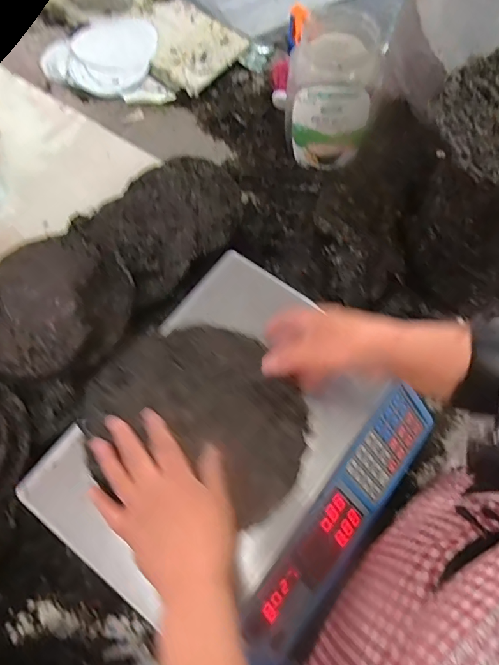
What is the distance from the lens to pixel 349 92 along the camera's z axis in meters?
0.648

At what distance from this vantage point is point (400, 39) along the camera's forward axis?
766 mm

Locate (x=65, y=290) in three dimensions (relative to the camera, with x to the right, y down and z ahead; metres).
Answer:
(-0.244, -0.056, 0.592)

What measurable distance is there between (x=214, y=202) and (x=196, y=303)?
0.315 meters

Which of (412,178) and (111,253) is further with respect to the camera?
(412,178)

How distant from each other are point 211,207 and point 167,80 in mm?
329

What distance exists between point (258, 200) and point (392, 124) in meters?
0.267

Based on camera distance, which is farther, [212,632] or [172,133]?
[172,133]

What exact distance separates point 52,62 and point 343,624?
40.79 inches

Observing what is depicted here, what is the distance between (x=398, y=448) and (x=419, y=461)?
13.8 centimetres

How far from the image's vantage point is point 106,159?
0.804 metres

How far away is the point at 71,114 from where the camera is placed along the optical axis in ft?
2.776

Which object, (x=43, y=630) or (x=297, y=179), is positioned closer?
(x=43, y=630)

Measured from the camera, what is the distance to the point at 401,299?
2.183ft

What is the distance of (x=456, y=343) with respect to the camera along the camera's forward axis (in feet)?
1.059

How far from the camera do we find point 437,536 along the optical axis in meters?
0.357

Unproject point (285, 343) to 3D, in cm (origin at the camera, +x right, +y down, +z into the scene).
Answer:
(3.2, 1.0, 39.6)

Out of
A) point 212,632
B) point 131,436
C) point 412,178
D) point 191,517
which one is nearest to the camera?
point 212,632

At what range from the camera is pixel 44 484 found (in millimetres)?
422

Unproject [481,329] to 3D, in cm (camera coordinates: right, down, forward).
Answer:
(17.2, -0.2, 33.0)

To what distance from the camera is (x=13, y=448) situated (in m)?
0.534

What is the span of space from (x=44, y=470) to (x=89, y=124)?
66.9cm

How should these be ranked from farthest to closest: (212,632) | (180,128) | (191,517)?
1. (180,128)
2. (191,517)
3. (212,632)
